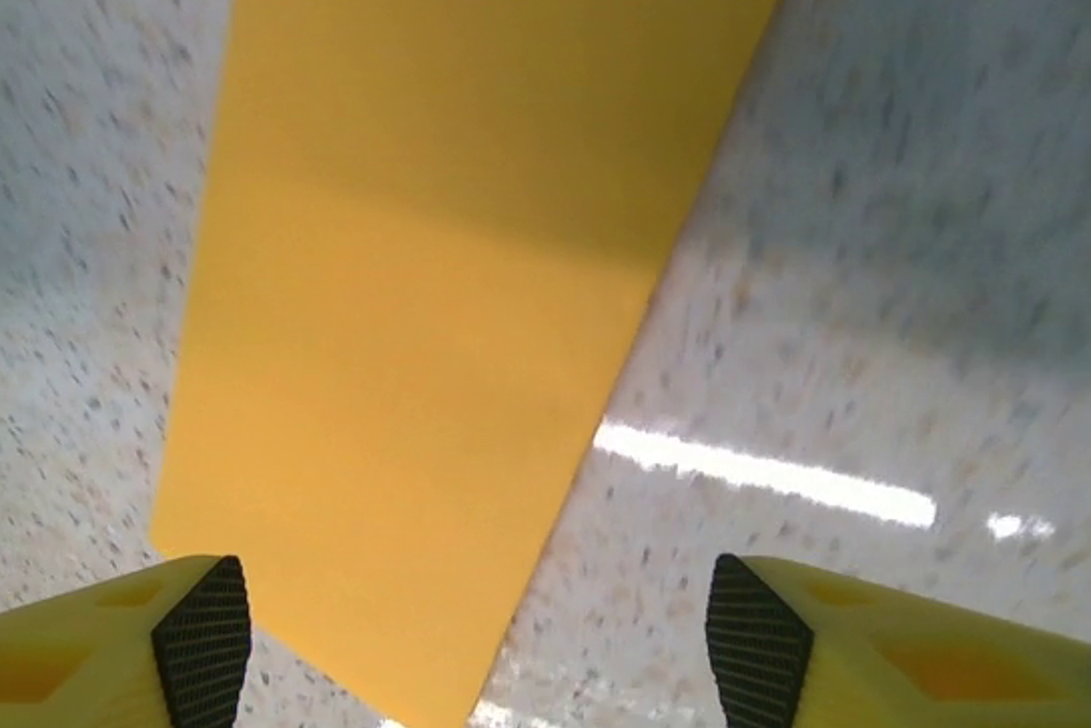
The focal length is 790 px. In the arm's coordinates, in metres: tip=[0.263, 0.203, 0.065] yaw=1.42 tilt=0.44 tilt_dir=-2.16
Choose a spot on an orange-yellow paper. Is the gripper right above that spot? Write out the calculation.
Orange-yellow paper: at (500, 15)
Going straight down, the gripper lands at: (600, 410)
Offset right in the image ≈ -0.020 m
Offset up in the image ≈ 0.069 m
Image right, in the arm's axes = (cos(yaw), sin(yaw)) = (cos(1.42), sin(1.42)) = (0.150, 0.989)
Image up, in the arm's axes = (-sin(yaw), cos(yaw)) = (-0.989, 0.150)
Move = offset right × image right + offset up × image up = -0.020 × (0.150, 0.989) + 0.069 × (-0.989, 0.150) = (-0.071, -0.009) m
Target = tip + move = (0.263, 0.203) + (-0.071, -0.009) = (0.192, 0.194) m
Length of the move = √((-0.071)² + (-0.009)²) = 0.072 m
Lined up (within 0.02 m)? 0.072 ≥ 0.02, so no
